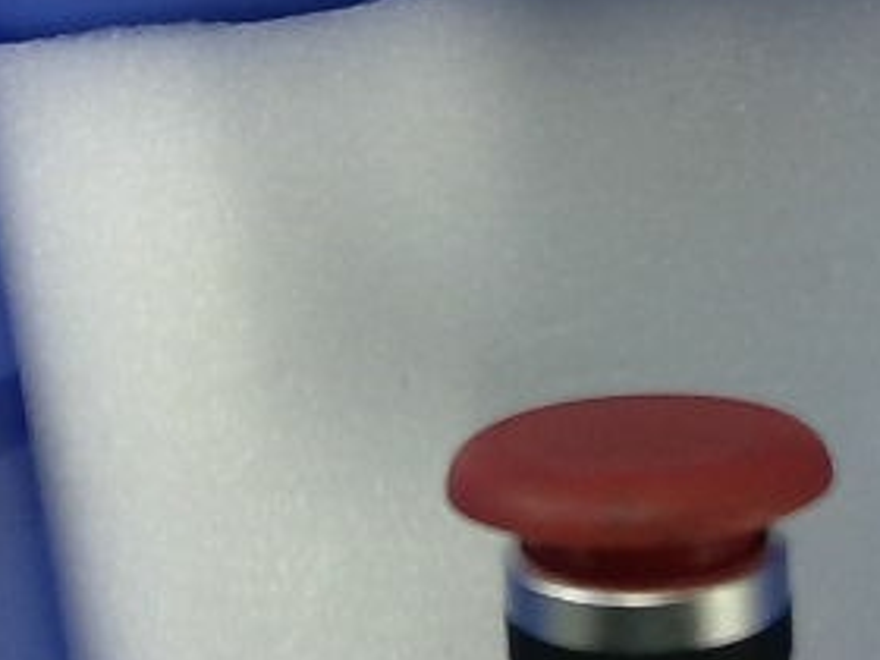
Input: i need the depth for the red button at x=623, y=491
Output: About 13.4 cm.
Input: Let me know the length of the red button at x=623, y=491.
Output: About 3.7 cm.
